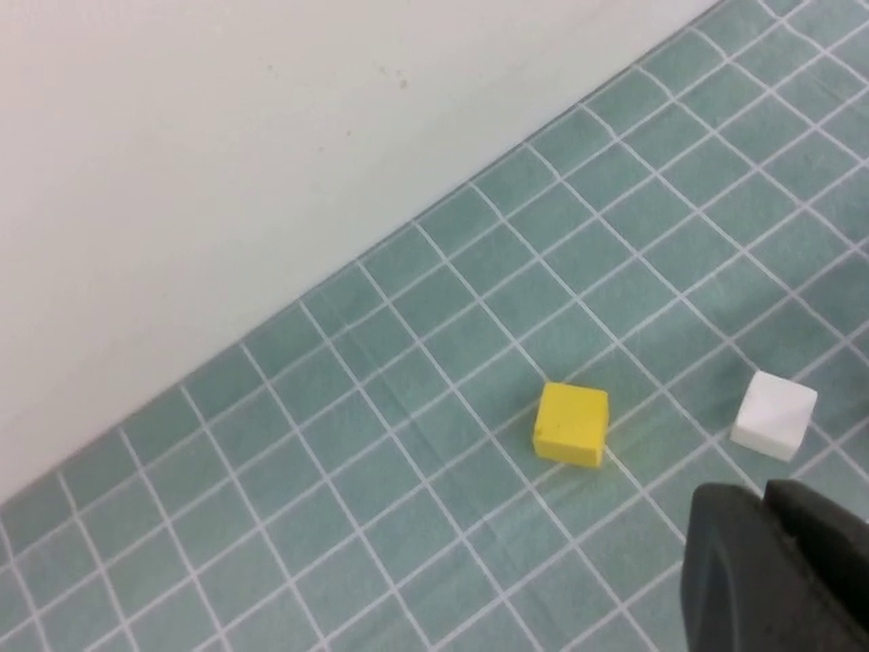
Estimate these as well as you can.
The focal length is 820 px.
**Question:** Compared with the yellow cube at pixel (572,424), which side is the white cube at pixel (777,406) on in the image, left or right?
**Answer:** right

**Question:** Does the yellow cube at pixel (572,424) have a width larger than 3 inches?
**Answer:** nope

